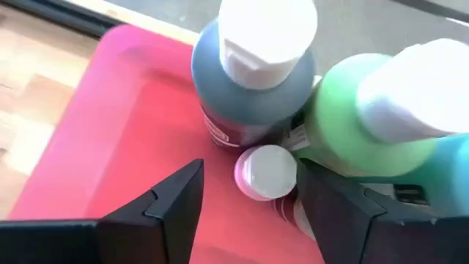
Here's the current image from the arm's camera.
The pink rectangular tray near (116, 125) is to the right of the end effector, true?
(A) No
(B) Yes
A
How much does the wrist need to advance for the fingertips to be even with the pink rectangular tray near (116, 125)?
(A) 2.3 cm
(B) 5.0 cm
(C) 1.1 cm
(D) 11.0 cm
D
